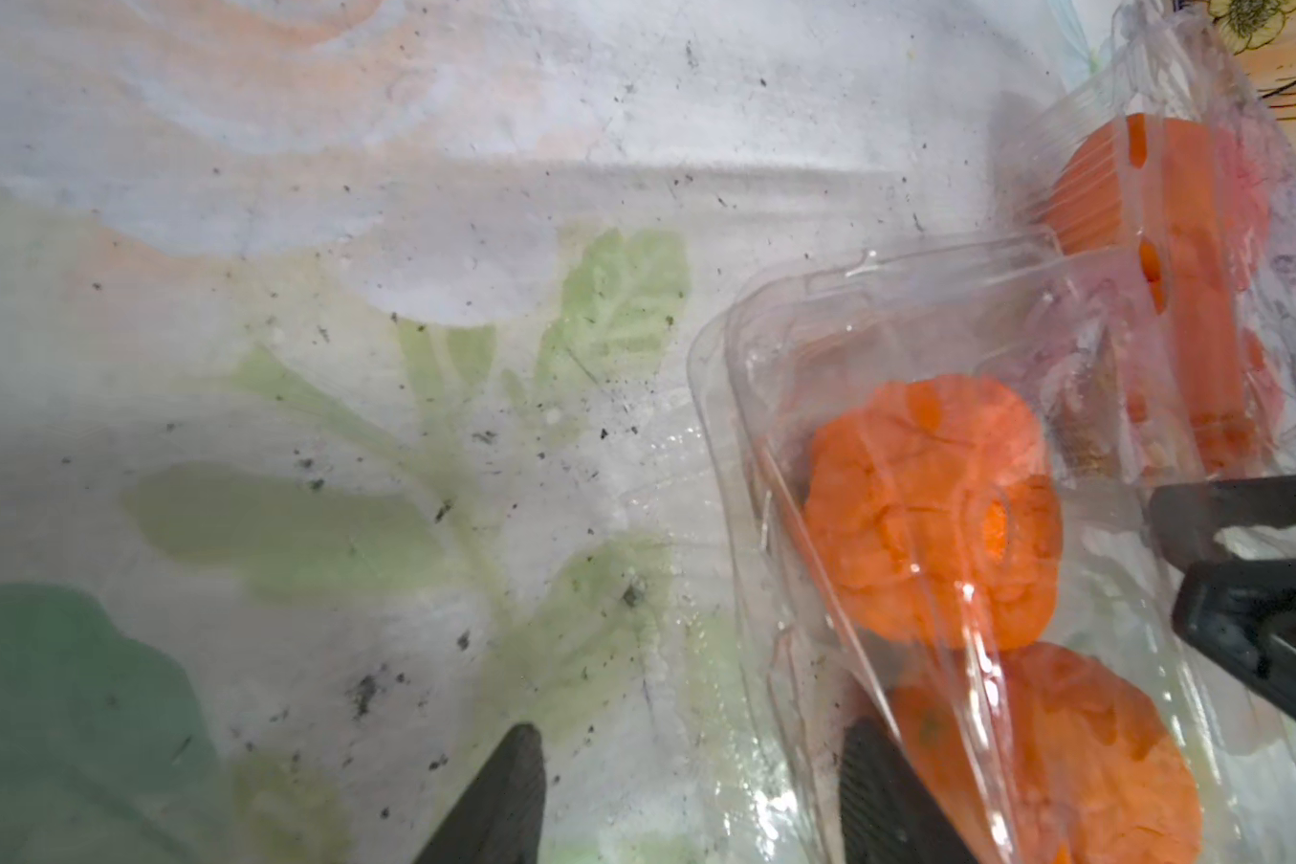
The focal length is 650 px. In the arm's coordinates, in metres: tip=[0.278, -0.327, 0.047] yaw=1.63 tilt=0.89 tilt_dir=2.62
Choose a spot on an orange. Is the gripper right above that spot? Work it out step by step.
Orange: at (933, 525)
Where the gripper would land: (589, 714)
Gap right in the picture: about 0.055 m
Gap up in the picture: about 0.034 m
Picture right, in the arm's axes = (cos(yaw), sin(yaw)) = (cos(1.63), sin(1.63)) = (-0.059, 0.998)
Picture up, in the arm's axes = (-sin(yaw), cos(yaw)) = (-0.998, -0.059)
Move = gap right * picture right + gap up * picture up = 0.055 * (-0.059, 0.998) + 0.034 * (-0.998, -0.059) = (-0.037, 0.053) m
Target = tip + move = (0.278, -0.327) + (-0.037, 0.053) = (0.241, -0.274) m
Length of the move = sqrt((-0.037)^2 + 0.053^2) = 0.065 m
Lined up (within 0.02 m)? 0.065 >= 0.02, so no
